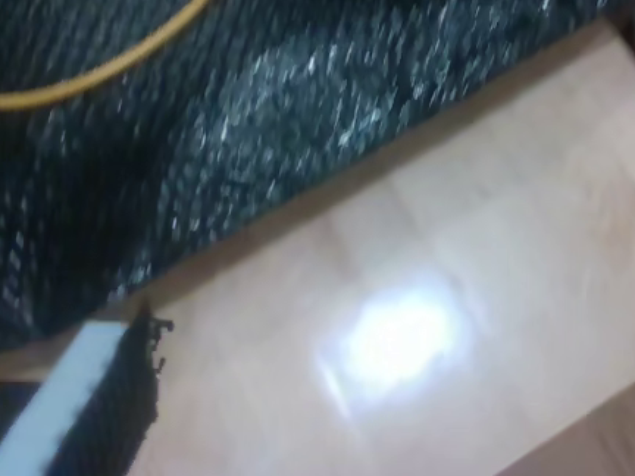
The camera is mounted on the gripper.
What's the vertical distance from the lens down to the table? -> The camera is at 19.7 inches.
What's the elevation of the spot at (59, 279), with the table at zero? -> Its height is 1.6 inches.
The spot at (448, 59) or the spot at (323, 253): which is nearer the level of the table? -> It's the spot at (323, 253).
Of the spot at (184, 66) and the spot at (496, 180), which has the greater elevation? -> The spot at (184, 66) is higher.
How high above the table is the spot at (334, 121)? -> It's 1.7 inches up.
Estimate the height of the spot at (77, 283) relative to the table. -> It's 1.6 inches up.
